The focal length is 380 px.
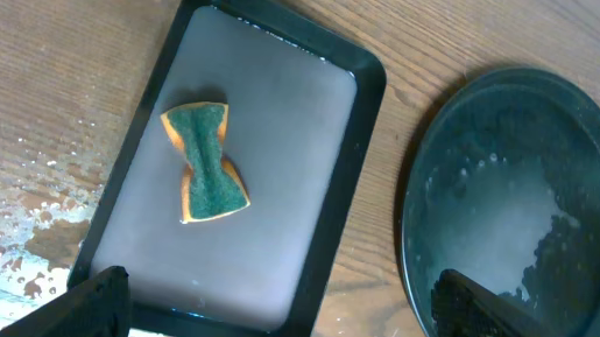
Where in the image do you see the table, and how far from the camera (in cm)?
(13,84), 27.0 cm

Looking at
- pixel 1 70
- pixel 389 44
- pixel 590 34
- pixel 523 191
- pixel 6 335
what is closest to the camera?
pixel 6 335

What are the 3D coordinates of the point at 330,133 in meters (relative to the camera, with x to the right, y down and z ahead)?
(0.028, -0.033, 0.362)

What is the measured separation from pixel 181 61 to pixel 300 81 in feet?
0.355

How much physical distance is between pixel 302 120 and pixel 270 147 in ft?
0.131

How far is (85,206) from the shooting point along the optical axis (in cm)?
28.7

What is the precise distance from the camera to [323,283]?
12.79 inches

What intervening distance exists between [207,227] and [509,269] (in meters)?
0.341

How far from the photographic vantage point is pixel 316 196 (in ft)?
1.160

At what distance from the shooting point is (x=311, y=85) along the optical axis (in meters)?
0.356

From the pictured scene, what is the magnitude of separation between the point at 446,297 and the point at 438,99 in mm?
360

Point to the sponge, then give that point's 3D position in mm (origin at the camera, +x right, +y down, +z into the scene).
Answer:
[207,163], at (-71, -4, 290)

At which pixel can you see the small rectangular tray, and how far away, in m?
[273,166], 0.341 m

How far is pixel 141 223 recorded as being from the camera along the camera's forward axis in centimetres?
29.9

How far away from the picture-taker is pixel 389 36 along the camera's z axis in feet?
1.295

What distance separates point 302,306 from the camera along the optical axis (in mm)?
332

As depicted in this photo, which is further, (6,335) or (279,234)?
(279,234)

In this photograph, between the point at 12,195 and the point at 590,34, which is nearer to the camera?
the point at 12,195

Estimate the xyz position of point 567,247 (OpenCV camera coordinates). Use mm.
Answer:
(324, 96, 474)

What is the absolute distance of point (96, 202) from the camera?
29.0cm
